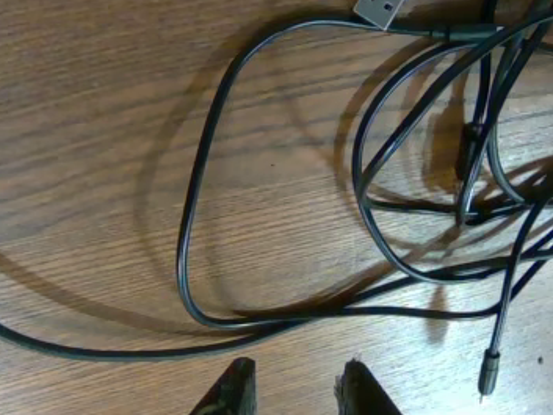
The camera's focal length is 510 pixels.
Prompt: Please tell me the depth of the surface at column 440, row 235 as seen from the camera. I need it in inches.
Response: 8.2 in

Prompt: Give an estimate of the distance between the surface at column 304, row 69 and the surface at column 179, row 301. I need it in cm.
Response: 9.5 cm

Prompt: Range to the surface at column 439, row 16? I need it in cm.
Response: 16.7 cm

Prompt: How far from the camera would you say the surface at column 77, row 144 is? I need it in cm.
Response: 15.9 cm

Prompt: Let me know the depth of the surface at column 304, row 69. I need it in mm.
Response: 164 mm

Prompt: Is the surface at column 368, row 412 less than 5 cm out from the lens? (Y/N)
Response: N

